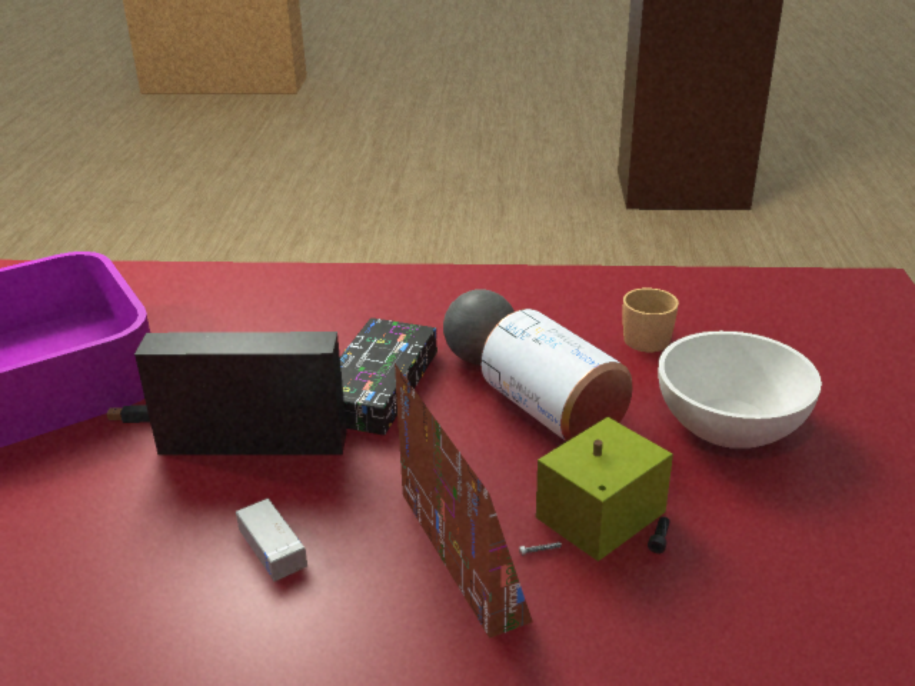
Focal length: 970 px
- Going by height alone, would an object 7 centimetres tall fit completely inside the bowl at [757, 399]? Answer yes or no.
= no
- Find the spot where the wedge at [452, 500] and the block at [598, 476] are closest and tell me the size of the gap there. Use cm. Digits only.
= 5
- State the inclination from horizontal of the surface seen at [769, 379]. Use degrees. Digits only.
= 57
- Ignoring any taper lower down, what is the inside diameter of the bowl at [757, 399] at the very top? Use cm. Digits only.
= 12
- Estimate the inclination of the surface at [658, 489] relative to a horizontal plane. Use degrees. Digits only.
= 90
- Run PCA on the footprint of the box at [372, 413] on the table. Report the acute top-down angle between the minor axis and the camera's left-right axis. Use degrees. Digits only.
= 19
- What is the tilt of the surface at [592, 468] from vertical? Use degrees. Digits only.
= 90
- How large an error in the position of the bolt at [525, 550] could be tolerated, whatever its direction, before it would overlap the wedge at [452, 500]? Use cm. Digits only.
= 2
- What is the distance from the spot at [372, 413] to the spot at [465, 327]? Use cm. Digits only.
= 12
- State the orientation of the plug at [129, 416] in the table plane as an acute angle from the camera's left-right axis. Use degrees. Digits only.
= 0
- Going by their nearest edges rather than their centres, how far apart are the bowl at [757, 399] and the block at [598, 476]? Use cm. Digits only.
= 6
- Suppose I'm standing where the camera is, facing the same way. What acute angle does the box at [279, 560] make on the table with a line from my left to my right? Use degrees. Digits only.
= 57
